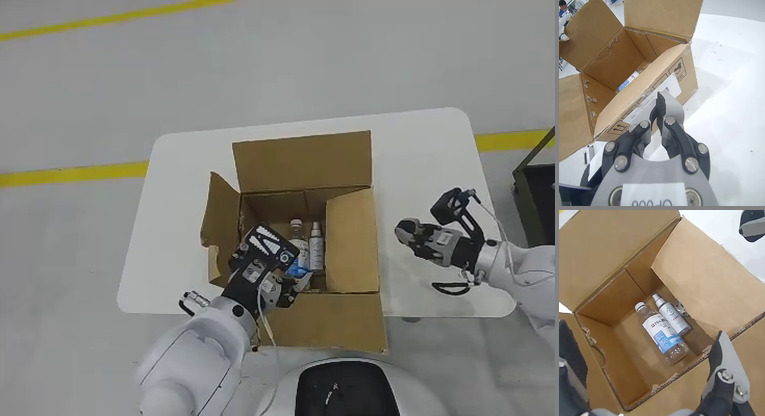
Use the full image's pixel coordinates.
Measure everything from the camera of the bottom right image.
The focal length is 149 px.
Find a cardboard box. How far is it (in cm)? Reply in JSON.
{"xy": [606, 237], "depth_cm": 28.7}
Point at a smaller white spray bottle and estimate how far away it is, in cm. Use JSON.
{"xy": [672, 316], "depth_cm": 37.3}
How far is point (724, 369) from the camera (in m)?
0.09
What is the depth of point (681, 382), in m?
0.21
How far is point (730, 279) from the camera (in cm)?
24.0
